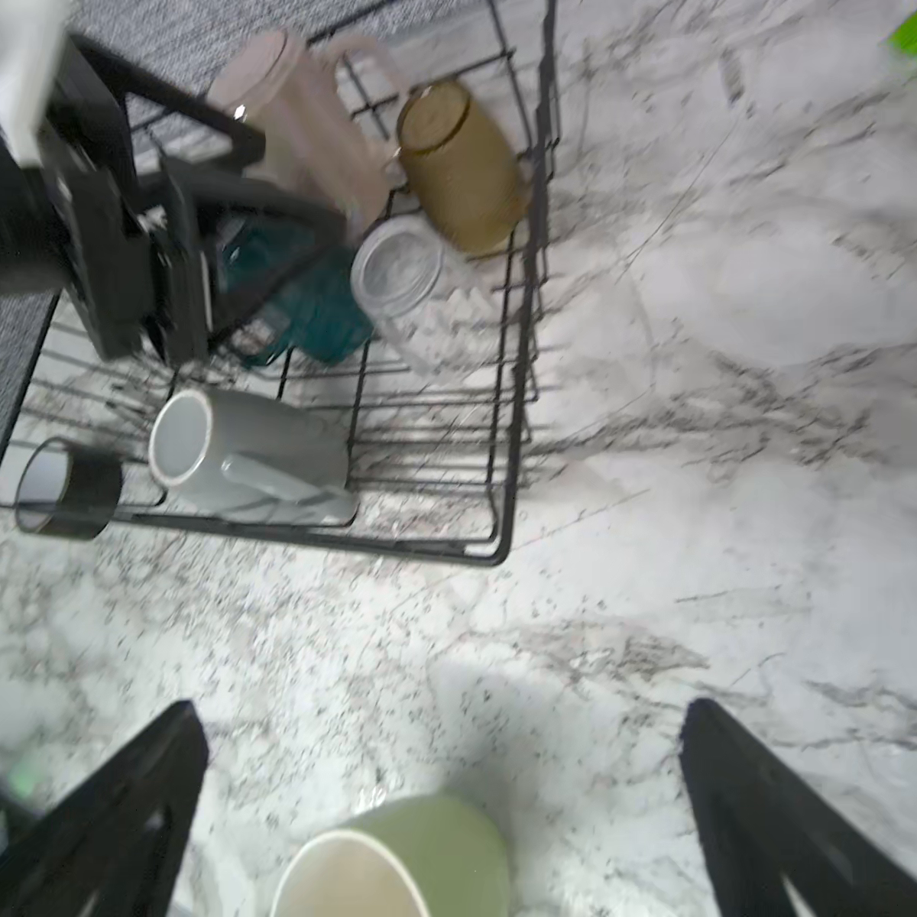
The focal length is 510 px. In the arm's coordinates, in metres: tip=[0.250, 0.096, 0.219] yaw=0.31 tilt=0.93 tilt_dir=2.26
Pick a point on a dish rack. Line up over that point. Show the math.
Dish rack: pixel (438, 441)
Going straight down, the gripper lands at: (619, 690)
Gap right in the picture ≈ -0.106 m
Gap up in the picture ≈ 0.148 m
Picture right, in the arm's axes = (cos(yaw), sin(yaw)) = (cos(0.31), sin(0.31)) = (0.952, 0.305)
Picture up, in the arm's axes = (-sin(yaw), cos(yaw)) = (-0.305, 0.952)
Move = gap right * picture right + gap up * picture up = -0.106 * (0.952, 0.305) + 0.148 * (-0.305, 0.952) = (-0.146, 0.109) m
Goal = tip + move = (0.250, 0.096) + (-0.146, 0.109) = (0.104, 0.205) m
Length of the move = sqrt((-0.146)^2 + 0.109^2) = 0.182 m
Lined up before the move (within 0.02 m)? 0.182 >= 0.02, so no
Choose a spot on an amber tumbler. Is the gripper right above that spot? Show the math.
Amber tumbler: pixel (458, 160)
Going straight down, the gripper lands at: (619, 690)
Gap right in the picture ≈ -0.047 m
Gap up in the picture ≈ 0.272 m
Picture right, in the arm's axes = (cos(yaw), sin(yaw)) = (cos(0.31), sin(0.31)) = (0.952, 0.305)
Picture up, in the arm's axes = (-sin(yaw), cos(yaw)) = (-0.305, 0.952)
Move = gap right * picture right + gap up * picture up = -0.047 * (0.952, 0.305) + 0.272 * (-0.305, 0.952) = (-0.128, 0.245) m
Goal = tip + move = (0.250, 0.096) + (-0.128, 0.245) = (0.122, 0.341) m
Length of the move = sqrt((-0.128)^2 + 0.245^2) = 0.276 m
Lined up (within 0.02 m)? 0.276 >= 0.02, so no
